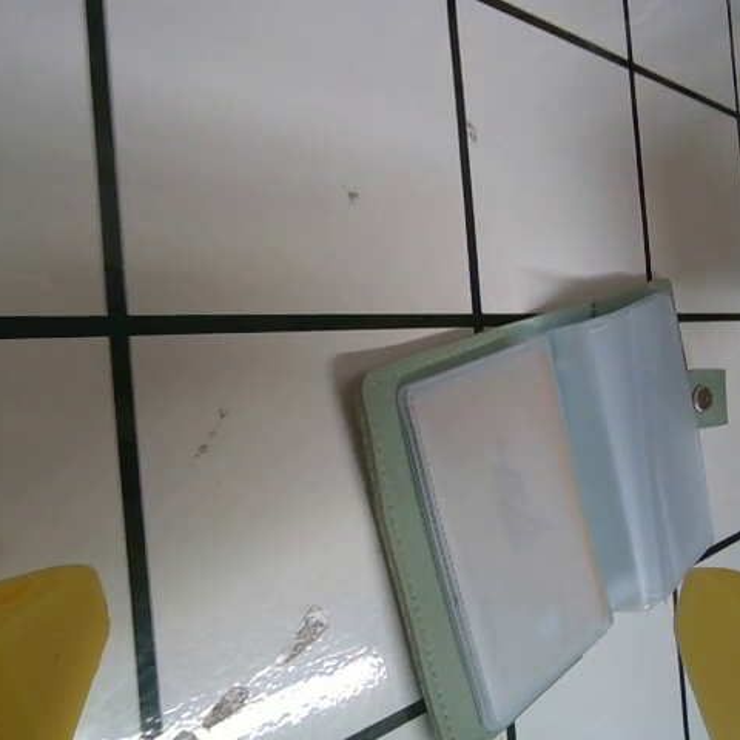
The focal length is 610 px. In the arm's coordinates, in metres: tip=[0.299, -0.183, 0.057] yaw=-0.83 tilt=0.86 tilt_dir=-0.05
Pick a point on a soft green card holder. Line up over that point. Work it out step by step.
Soft green card holder: pixel (418, 571)
Where the gripper would land: (249, 551)
Offset right in the picture ≈ 0.044 m
Offset up in the picture ≈ -0.009 m
Picture right, in the arm's axes = (cos(yaw), sin(yaw)) = (cos(-0.83), sin(-0.83)) = (0.675, -0.738)
Picture up, in the arm's axes = (-sin(yaw), cos(yaw)) = (0.738, 0.675)
Move = offset right · picture right + offset up · picture up = 0.044 · (0.675, -0.738) + (-0.009) · (0.738, 0.675) = (0.023, -0.039) m
New position = tip + move = (0.299, -0.183) + (0.023, -0.039) = (0.322, -0.222) m
Distance to move = √(0.023² + (-0.039)²) = 0.045 m
Lined up to begin with (within 0.02 m)? 0.045 ≥ 0.02, so no
